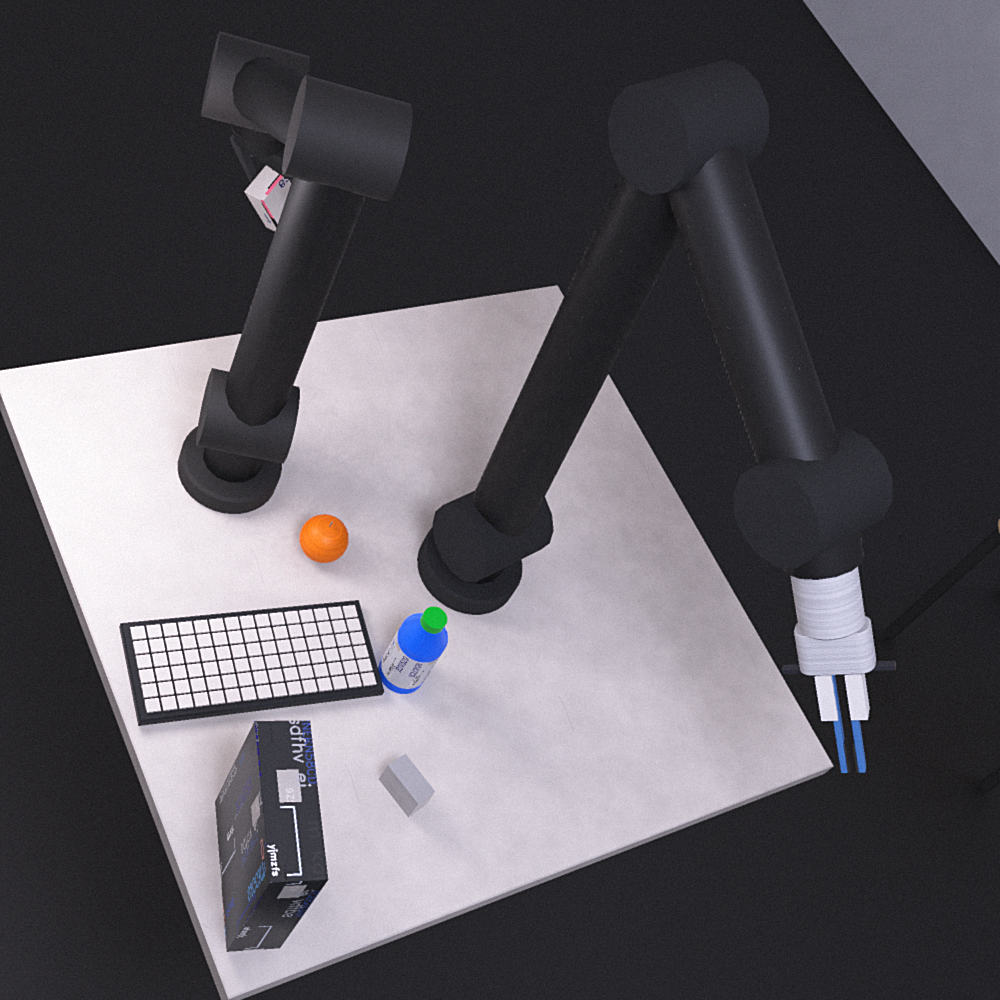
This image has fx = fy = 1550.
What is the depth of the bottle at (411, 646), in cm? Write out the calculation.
Actual size ≈ 5.6 cm
Opposite edges: (395, 636), (435, 661)
Apparent size = sqrt((435 - 395)^2 + (661 - 636)^2) = 47 px
Depth = focal length * actual size / apparent size = 1550 * 5.6 / 47 = 184.7 cm
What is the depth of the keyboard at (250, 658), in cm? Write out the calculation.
Actual size ≈ 29.9 cm
Opposite edges: (128, 674), (370, 644)
Apparent size = sqrt((370 - 128)^2 + (674 - 644)^2) = 244 px
Depth = focal length * actual size / apparent size = 1550 * 29.9 / 244 = 189.9 cm
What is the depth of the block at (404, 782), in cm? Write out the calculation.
Actual size ≈ 6.2 cm
Opposite edges: (390, 764), (423, 806)
Apparent size = sqrt((423 - 390)^2 + (806 - 764)^2) = 53 px
Depth = focal length * actual size / apparent size = 1550 * 6.2 / 53 = 181.3 cm
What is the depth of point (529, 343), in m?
2.327
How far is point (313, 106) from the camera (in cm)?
149.0
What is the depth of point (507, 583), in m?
2.024
